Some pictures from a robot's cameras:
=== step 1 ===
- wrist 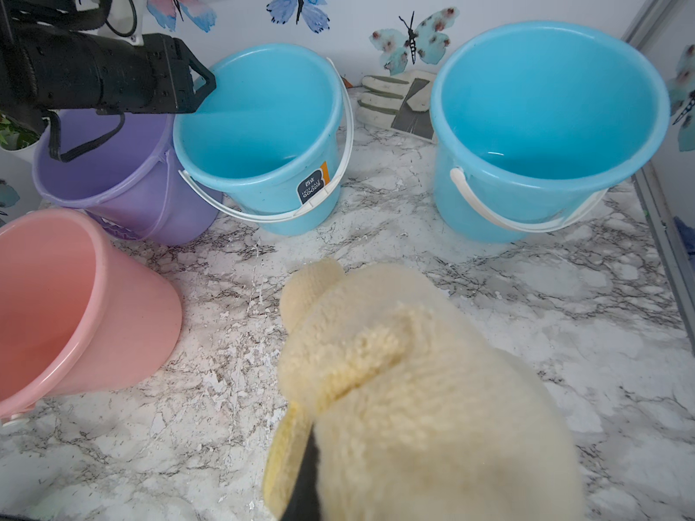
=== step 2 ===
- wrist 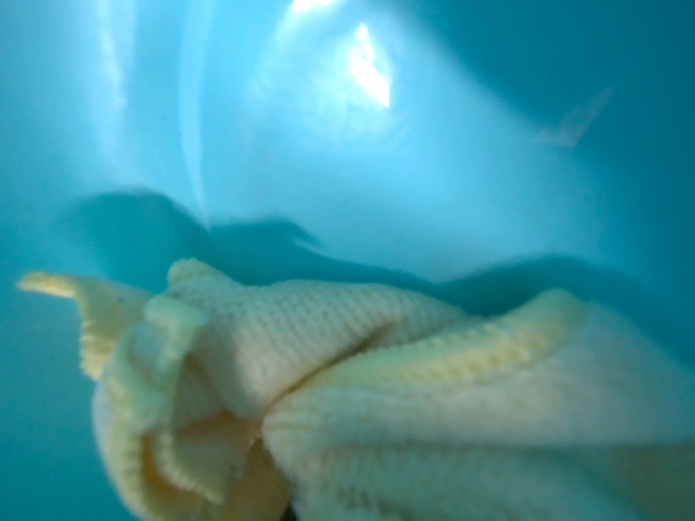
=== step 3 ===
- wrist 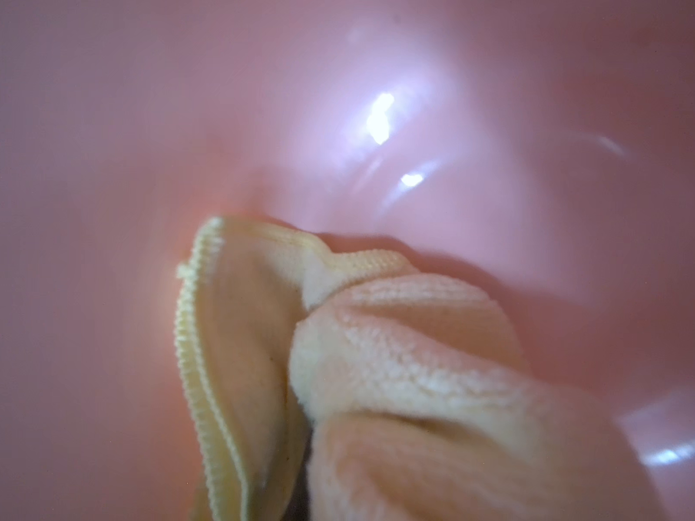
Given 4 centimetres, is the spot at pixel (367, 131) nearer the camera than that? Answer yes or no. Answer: no
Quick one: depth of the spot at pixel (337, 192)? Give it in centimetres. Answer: 9.2
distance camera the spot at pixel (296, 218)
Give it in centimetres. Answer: 9.3
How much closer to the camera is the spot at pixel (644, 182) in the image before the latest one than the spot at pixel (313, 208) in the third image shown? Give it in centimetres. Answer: 2.8
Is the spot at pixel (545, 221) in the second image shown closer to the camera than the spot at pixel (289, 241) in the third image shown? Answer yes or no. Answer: yes
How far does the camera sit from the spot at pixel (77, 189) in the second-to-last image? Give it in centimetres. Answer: 7.9
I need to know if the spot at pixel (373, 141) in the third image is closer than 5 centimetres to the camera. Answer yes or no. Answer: no
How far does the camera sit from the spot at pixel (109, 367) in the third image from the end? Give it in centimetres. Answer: 32.7
